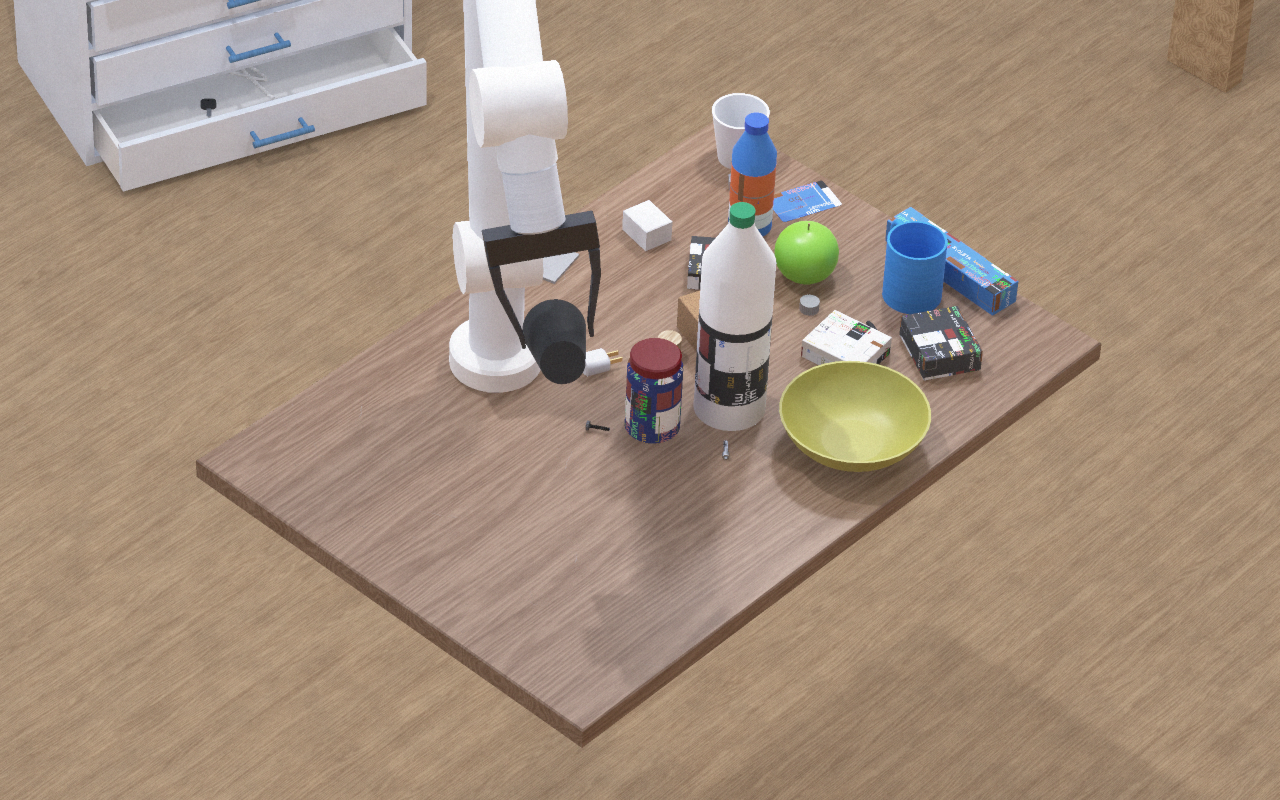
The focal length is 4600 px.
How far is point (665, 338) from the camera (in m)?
5.656
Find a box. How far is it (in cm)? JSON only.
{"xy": [940, 343], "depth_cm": 566.2}
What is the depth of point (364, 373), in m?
5.631
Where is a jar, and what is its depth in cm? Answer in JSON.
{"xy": [654, 391], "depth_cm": 549.1}
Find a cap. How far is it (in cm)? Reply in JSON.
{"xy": [809, 305], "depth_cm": 573.5}
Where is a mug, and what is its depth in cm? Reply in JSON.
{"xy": [914, 266], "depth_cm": 569.7}
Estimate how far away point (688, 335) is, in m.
5.689
